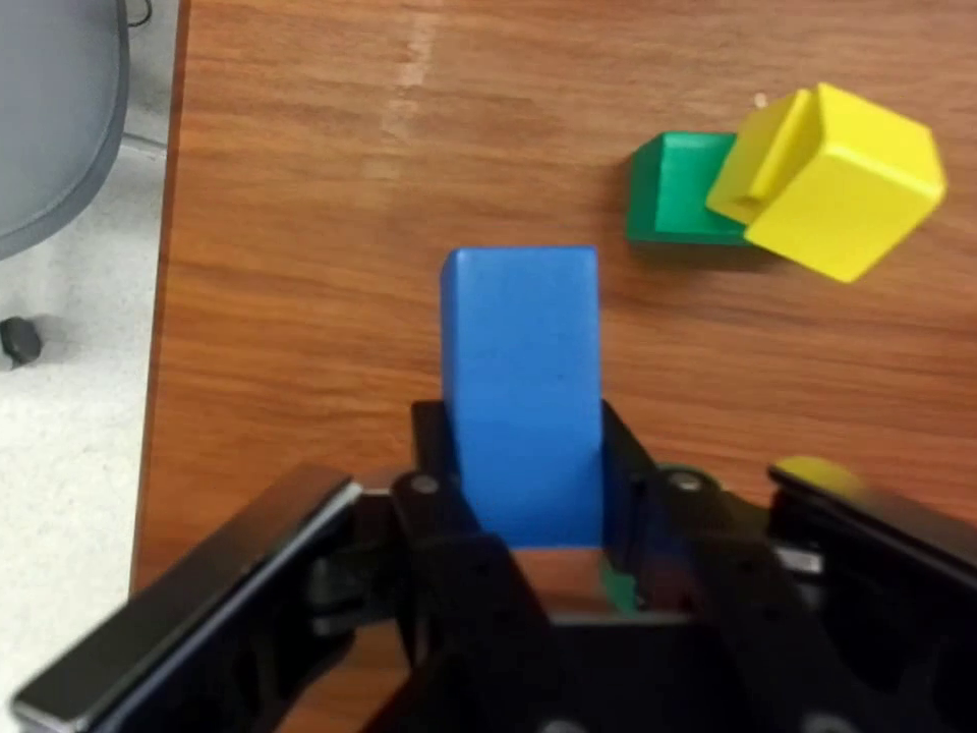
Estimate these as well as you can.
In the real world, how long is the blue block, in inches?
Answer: The longest measurement of the blue block is around 2.5 in.
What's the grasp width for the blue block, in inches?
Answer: The true width of the blue block is 1.3 in.
